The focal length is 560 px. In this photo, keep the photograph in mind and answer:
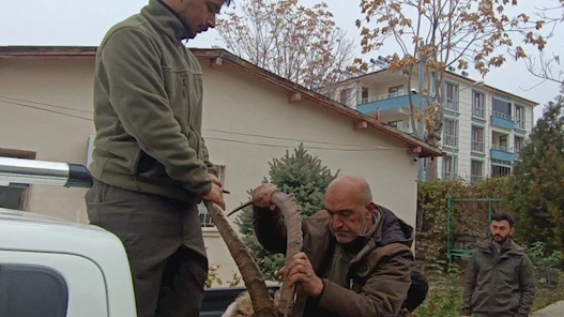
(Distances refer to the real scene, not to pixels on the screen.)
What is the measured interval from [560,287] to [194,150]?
1042 centimetres

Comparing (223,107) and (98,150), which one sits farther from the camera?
(223,107)

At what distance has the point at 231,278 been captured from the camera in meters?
11.1

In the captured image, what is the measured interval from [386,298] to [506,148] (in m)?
48.1

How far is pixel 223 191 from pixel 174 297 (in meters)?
0.50

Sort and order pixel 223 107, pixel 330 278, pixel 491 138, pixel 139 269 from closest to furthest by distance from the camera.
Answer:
pixel 139 269 → pixel 330 278 → pixel 223 107 → pixel 491 138

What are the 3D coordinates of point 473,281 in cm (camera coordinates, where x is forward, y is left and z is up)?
(552, -196, -126)

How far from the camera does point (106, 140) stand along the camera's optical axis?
7.72 ft

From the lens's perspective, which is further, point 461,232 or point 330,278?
point 461,232

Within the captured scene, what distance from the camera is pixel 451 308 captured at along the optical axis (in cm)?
660

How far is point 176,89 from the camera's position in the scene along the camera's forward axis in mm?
2435

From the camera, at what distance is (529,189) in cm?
1240

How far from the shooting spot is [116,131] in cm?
234

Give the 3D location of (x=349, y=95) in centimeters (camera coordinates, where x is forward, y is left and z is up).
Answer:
(3081, -377, 349)

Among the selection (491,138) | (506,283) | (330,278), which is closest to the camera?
(330,278)

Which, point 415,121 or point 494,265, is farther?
point 415,121

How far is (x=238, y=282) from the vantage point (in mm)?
8739

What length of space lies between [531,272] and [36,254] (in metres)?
4.93

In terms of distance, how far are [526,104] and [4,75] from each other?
154 feet

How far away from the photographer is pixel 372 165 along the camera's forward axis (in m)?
15.0

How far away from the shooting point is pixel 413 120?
20.7m

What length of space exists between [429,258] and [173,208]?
5.78m

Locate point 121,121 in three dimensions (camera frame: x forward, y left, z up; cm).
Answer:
(225, 63, 14)
